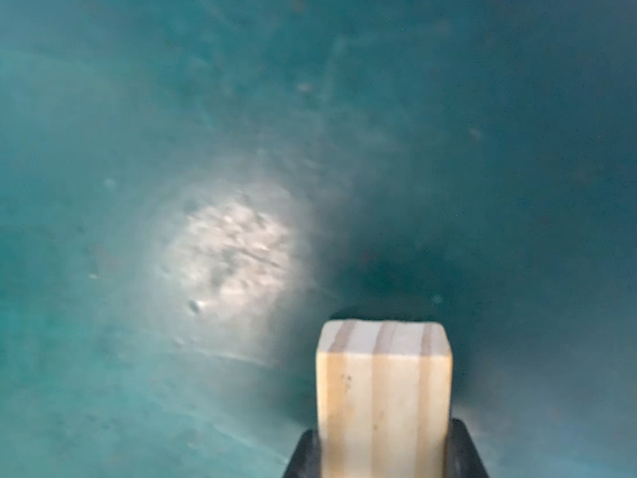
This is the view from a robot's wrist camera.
What's the camera depth reading for the surface at (350, 333)?
(A) 4.4 cm (B) 3.1 cm (C) 6.2 cm (D) 8.8 cm
(D) 8.8 cm
Give me the range from the camera to the surface at (434, 389).
(A) 7.8 cm (B) 4.6 cm
(A) 7.8 cm
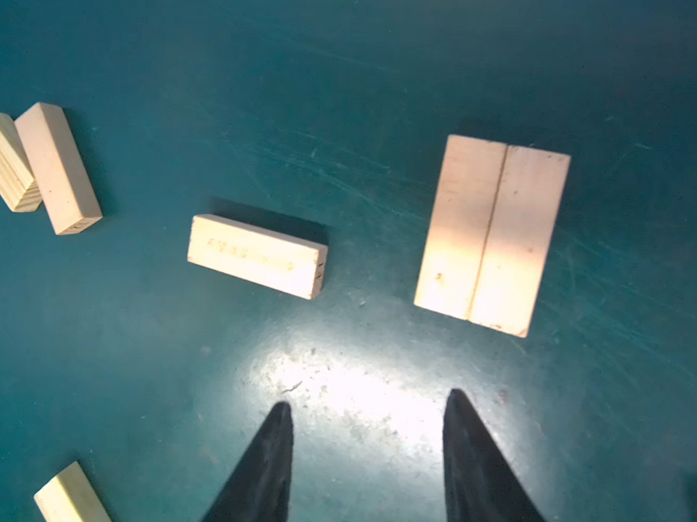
What's the camera depth reading for the surface at (338, 304)?
(A) 31.2 cm (B) 19.4 cm (C) 12.0 cm (D) 50.3 cm
(B) 19.4 cm
Give me the range from the camera to the surface at (186, 264).
(A) 38.2 cm (B) 118.9 cm (C) 67.4 cm (D) 21.6 cm
(D) 21.6 cm
